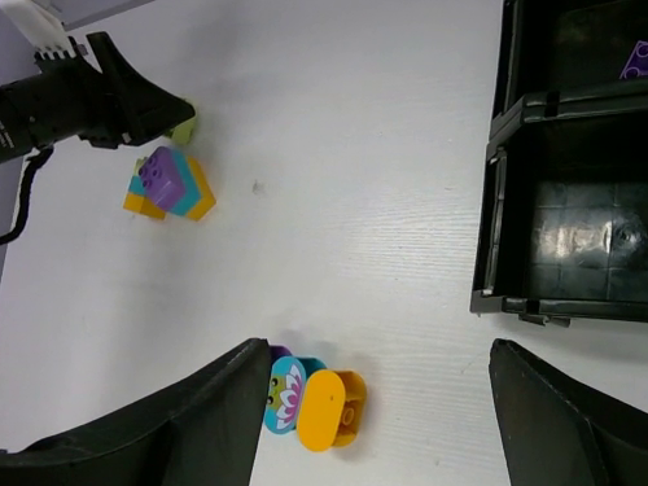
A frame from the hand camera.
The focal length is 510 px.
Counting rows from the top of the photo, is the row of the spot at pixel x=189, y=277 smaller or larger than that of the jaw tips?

smaller

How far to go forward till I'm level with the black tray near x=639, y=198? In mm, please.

171 millimetres

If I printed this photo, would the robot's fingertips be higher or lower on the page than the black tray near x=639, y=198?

lower

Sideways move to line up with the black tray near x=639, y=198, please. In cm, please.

right by 16.7 centimetres

